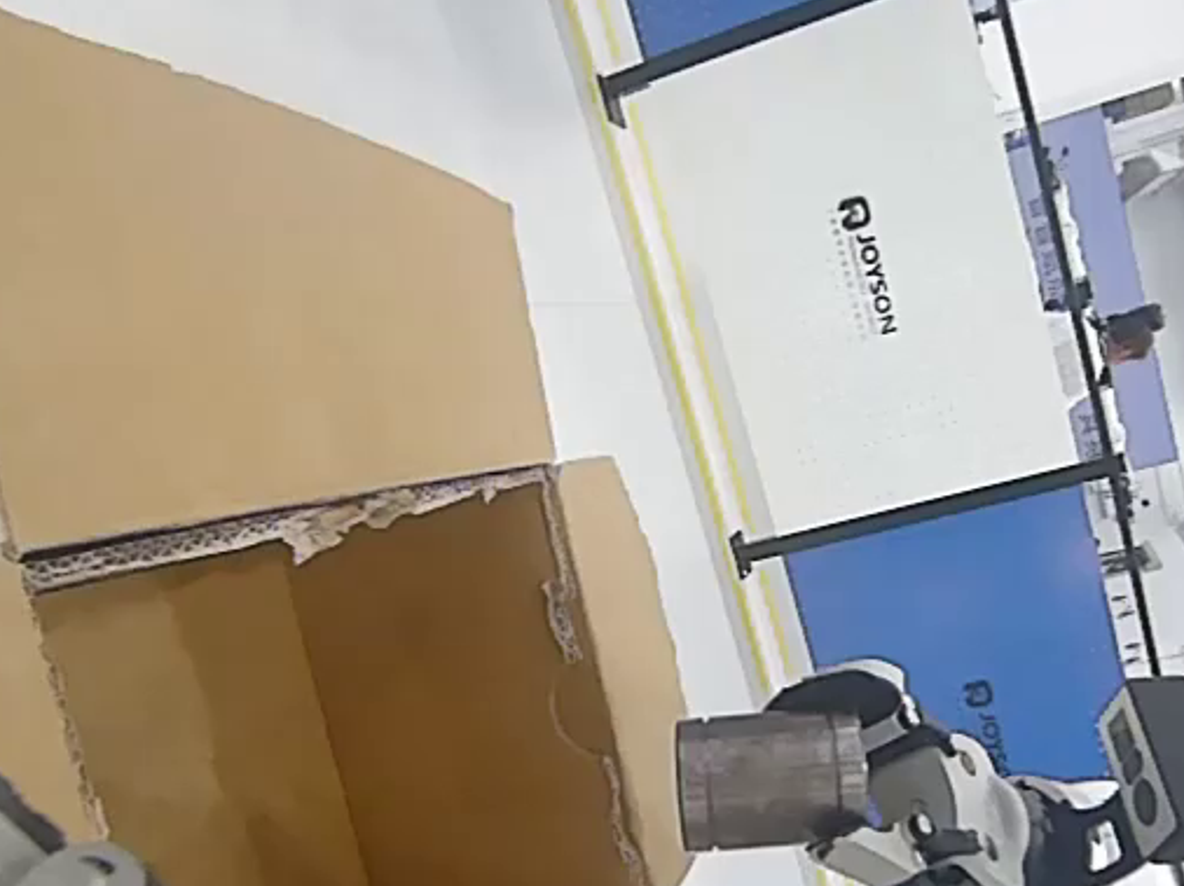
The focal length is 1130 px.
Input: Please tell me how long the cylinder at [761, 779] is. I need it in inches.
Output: About 2.7 inches.
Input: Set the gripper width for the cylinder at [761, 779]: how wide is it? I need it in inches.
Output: It's about 1.9 inches across.
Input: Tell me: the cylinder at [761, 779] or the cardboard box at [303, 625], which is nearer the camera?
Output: The cylinder is nearer the lens.
